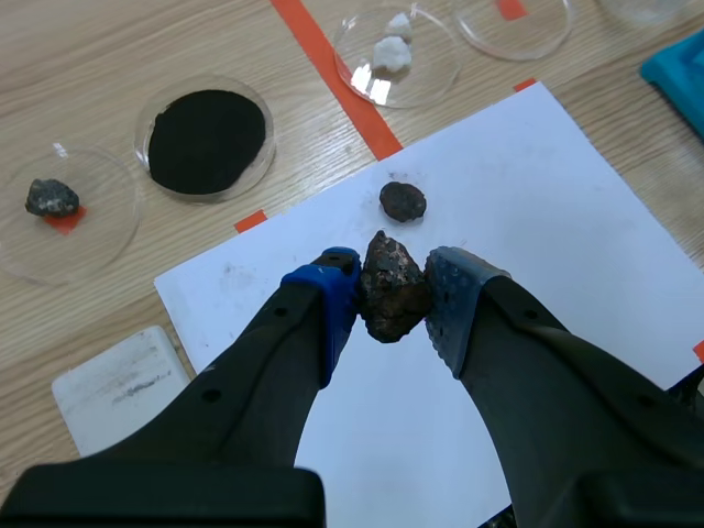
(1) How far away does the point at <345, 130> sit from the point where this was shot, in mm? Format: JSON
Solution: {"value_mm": 293}
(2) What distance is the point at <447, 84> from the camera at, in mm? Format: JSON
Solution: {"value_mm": 307}
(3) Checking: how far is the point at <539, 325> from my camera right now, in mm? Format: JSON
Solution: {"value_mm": 94}
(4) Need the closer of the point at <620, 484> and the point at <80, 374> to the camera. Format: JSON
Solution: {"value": "point at <620, 484>"}
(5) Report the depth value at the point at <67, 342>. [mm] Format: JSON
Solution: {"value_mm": 245}
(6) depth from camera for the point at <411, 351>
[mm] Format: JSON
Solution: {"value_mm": 251}
